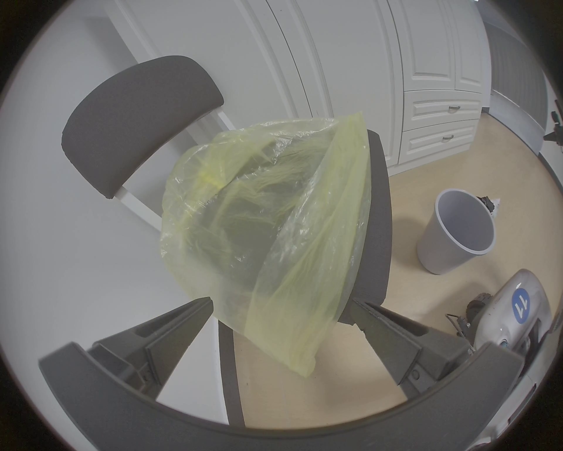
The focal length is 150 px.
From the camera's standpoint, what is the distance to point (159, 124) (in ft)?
0.70

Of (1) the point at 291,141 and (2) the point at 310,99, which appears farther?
(2) the point at 310,99

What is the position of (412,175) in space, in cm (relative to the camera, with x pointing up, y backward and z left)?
(27.8, -65.2, -72.4)

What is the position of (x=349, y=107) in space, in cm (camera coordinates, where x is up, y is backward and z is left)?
(41.4, -42.0, -23.8)

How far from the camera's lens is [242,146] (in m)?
0.24

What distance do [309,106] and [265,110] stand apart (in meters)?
0.14

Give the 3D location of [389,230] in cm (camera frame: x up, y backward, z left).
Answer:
(-0.5, -15.8, -13.0)

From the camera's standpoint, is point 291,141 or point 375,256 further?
point 291,141

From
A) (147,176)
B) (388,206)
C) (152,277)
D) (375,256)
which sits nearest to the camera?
(375,256)

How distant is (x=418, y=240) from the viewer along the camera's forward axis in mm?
485

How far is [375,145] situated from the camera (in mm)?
245

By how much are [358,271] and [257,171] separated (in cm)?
23.0

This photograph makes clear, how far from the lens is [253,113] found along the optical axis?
409 millimetres

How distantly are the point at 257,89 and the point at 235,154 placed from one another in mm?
301

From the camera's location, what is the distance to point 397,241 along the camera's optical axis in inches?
20.67

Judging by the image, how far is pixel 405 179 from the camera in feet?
2.16

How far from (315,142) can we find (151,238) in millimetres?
520

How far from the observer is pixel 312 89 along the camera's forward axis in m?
0.37

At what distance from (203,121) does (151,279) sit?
0.50 metres

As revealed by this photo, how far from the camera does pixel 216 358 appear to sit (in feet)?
1.39

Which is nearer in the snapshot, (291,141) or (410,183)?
(291,141)

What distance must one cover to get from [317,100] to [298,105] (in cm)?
6.6

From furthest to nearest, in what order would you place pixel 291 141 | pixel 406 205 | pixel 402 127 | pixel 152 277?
pixel 406 205, pixel 402 127, pixel 152 277, pixel 291 141
